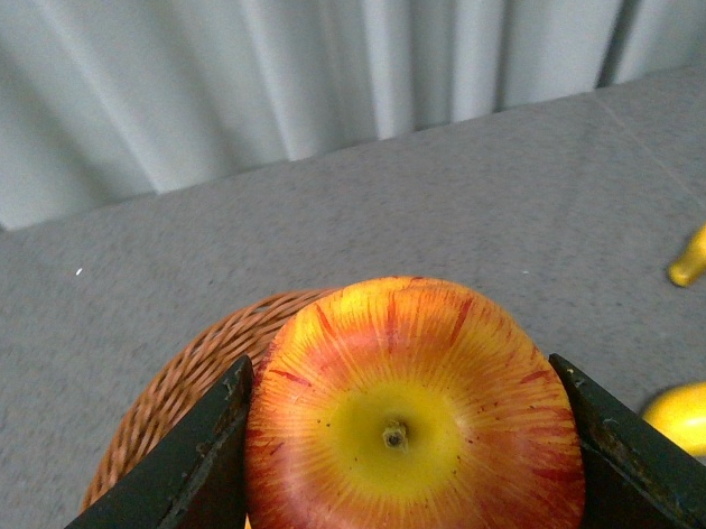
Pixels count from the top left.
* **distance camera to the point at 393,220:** 0.39 m
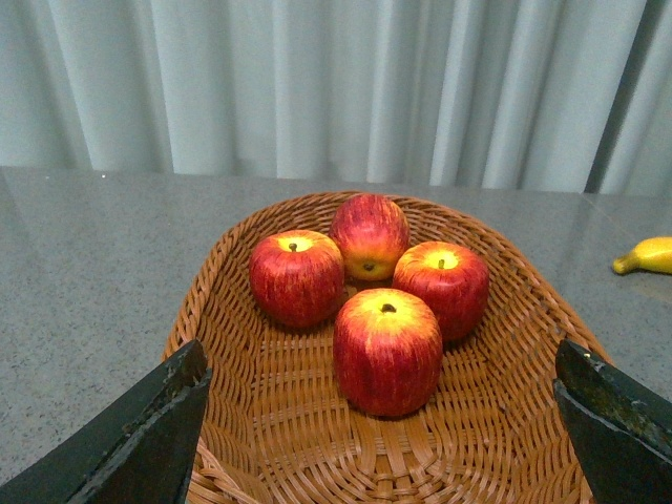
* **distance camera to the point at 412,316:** 0.25 m
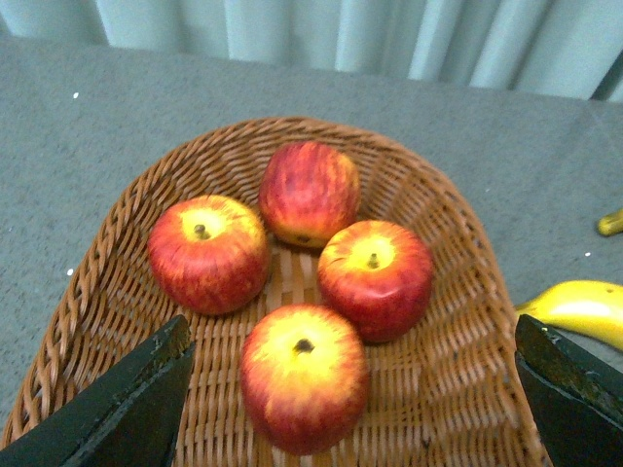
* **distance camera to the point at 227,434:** 0.21 m
